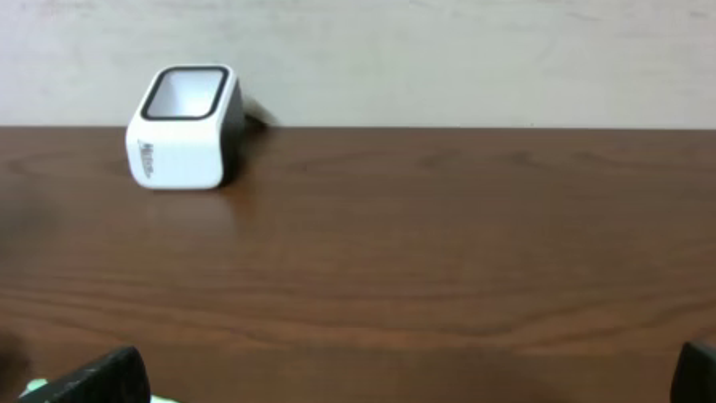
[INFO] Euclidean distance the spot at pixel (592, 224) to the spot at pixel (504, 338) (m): 0.16
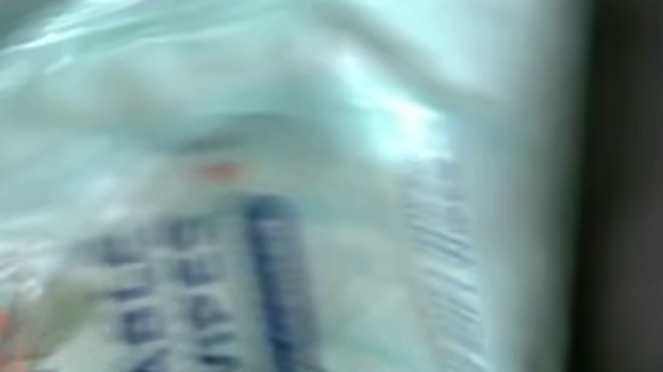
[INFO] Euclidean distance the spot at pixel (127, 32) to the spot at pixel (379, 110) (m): 0.03
